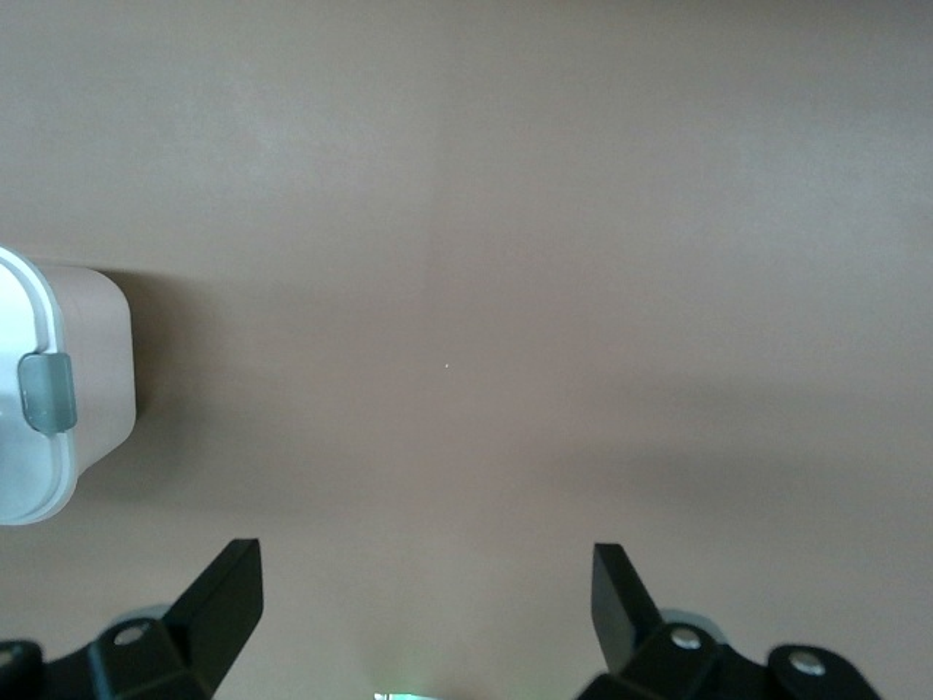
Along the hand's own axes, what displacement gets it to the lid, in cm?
31.8 to the left, 0.2 up and 26.9 forward
